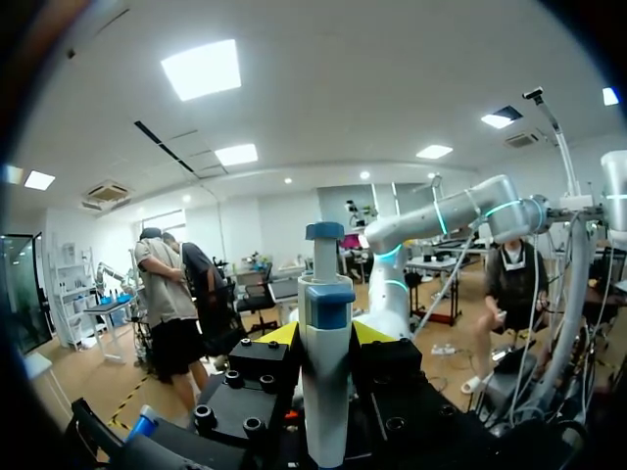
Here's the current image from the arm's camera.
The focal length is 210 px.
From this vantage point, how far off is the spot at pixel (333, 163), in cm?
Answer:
390.8 cm
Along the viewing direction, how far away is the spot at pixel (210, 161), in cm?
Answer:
273.4 cm
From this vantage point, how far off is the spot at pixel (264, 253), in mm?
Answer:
5040 mm
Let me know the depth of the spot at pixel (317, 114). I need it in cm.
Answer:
215.8 cm
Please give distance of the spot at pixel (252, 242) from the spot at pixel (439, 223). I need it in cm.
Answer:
493.9 cm
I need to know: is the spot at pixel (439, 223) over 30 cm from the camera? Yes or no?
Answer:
yes
